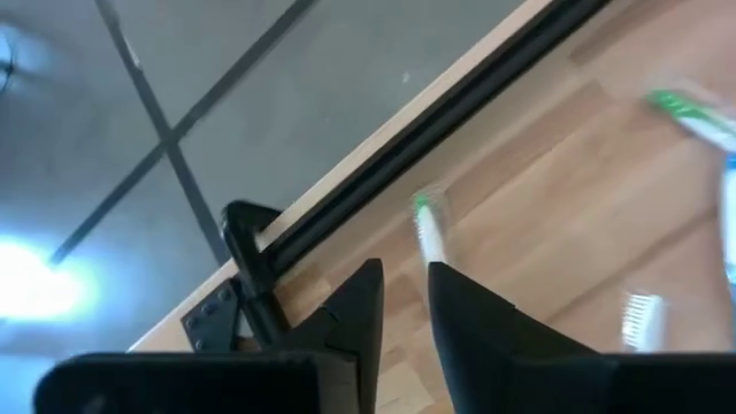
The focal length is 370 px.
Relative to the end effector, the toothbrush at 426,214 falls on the right.
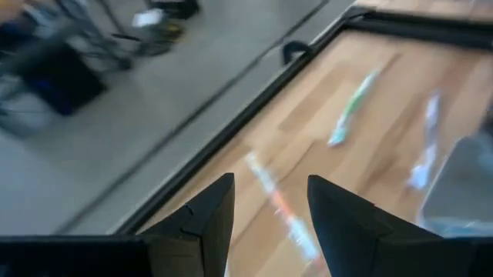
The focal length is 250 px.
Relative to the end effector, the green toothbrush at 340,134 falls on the right.
